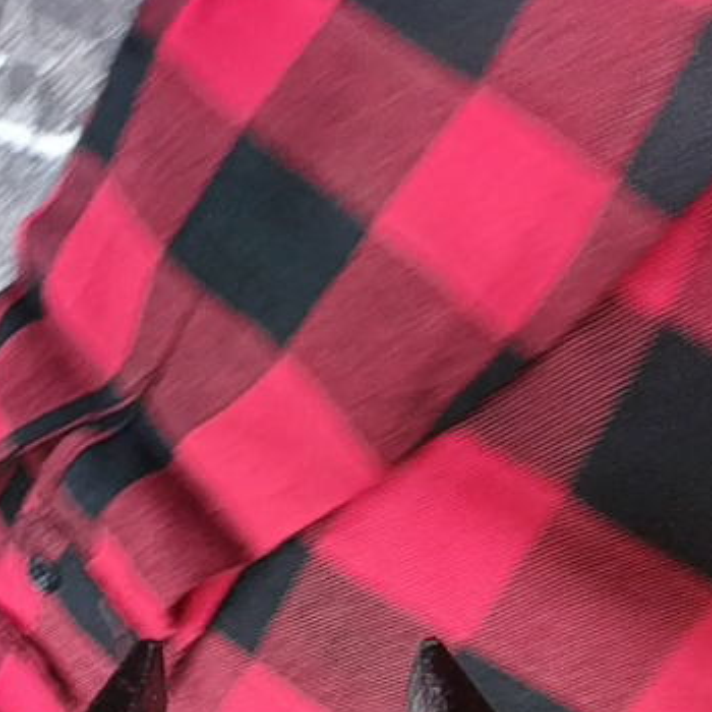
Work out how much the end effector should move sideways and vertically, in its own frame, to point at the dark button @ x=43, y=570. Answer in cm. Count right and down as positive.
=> [-7.5, 6.9]
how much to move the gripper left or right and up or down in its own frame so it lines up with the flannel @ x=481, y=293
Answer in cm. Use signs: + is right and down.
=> [4.0, -3.1]
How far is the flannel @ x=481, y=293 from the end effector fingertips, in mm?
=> 83
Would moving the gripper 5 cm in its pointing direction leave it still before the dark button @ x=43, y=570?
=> yes
